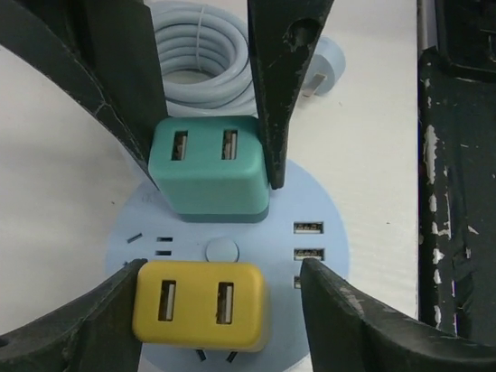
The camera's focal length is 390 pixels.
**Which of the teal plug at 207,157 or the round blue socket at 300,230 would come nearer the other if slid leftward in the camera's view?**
The round blue socket.

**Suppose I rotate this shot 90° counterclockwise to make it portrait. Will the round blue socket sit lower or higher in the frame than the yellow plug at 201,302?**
Higher.

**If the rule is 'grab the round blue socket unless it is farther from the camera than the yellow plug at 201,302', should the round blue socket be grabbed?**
No.

